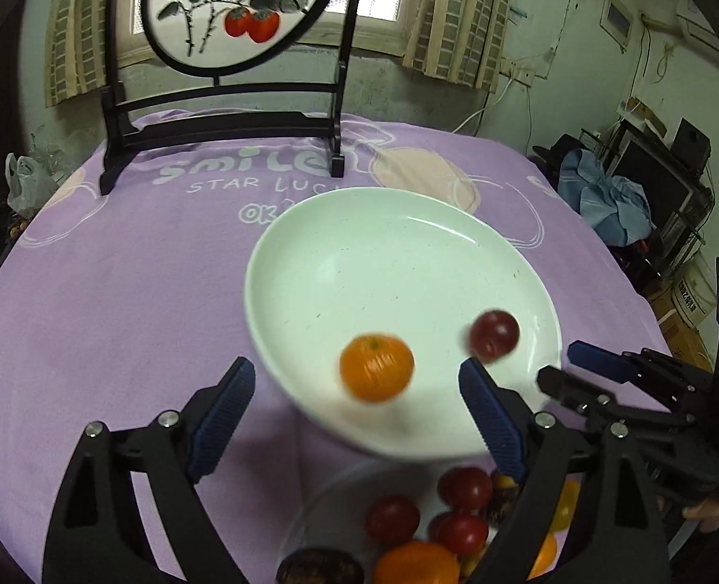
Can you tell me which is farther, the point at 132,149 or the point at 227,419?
the point at 132,149

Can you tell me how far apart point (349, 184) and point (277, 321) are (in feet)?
0.744

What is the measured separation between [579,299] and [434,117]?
95.2 cm

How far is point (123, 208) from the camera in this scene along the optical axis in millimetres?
249

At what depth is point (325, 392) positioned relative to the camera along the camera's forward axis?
0.165 m

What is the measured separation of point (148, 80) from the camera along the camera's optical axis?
1.945ft

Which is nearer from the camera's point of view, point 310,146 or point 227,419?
point 227,419

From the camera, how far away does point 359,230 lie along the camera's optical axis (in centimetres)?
27.2

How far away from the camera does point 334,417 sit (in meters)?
0.139

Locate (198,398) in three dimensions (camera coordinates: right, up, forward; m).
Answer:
(-0.052, -0.035, 0.081)

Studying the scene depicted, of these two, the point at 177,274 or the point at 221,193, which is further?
the point at 221,193

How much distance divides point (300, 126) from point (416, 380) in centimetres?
35.8

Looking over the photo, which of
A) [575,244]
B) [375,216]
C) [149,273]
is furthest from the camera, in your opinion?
[575,244]

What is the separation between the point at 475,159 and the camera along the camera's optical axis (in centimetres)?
43.7

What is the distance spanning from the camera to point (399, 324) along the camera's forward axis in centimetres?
21.7

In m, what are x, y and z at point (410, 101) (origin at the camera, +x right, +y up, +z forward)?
(0.189, 0.690, 0.886)

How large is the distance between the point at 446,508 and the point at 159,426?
16.4cm

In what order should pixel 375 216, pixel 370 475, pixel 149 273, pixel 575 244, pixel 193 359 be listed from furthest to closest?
pixel 575 244
pixel 375 216
pixel 149 273
pixel 193 359
pixel 370 475

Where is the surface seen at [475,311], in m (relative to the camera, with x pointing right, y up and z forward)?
(0.100, -0.018, 0.239)

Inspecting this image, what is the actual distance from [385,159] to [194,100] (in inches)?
32.77

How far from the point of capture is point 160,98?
262 millimetres

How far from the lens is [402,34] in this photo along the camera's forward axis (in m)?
0.679

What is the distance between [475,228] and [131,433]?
1.032 ft
